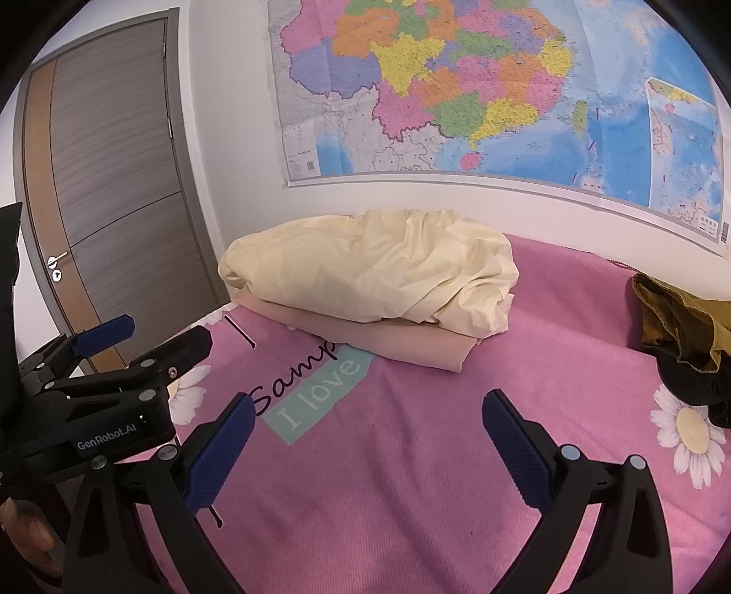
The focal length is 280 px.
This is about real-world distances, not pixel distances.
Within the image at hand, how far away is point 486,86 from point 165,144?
4.154ft

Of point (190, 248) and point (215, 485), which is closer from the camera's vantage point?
point (215, 485)

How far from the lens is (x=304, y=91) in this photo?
0.467 metres

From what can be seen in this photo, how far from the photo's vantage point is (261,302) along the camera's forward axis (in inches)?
14.98

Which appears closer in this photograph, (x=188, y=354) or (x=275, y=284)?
(x=188, y=354)

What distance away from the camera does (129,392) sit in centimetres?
7.8

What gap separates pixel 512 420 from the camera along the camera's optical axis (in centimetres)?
8.0

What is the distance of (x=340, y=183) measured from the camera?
0.556 m

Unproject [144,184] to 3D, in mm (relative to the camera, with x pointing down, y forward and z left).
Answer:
(-559, 839, 956)

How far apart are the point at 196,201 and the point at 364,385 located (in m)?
1.274

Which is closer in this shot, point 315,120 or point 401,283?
point 401,283

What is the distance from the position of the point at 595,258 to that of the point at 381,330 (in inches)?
12.54

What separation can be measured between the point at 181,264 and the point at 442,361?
1333 mm

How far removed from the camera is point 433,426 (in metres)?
0.210

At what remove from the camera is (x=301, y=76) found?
0.446 metres

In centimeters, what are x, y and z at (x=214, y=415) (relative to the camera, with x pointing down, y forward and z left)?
(10.3, 24.6, 15.4)

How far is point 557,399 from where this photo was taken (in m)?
0.200
